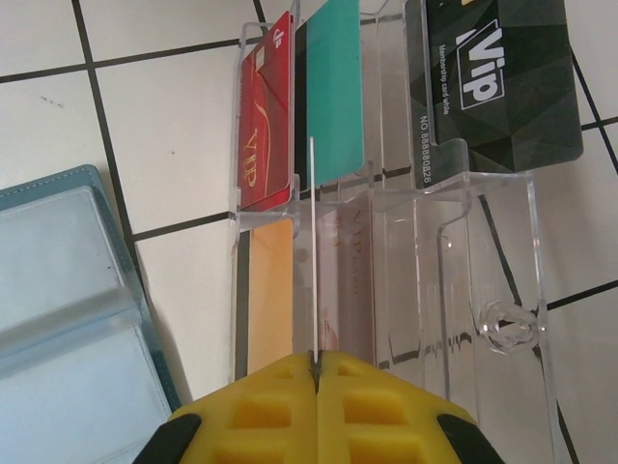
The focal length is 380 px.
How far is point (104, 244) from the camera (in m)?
0.18
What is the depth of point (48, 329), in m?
0.17
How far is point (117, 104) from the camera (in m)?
0.20
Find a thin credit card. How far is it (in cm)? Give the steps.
Location: (503, 81)
Endpoints: (411, 94), (574, 85)
Size in the image = sqrt((574 - 411)^2 + (94 - 85)^2) = 163 px
Actual size: about 5.5 cm
Depth = focal length * actual size / size in the image = 380 * 5.5 / 163 = 12.8 cm
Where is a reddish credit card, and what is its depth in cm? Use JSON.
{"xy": [265, 130], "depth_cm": 18.0}
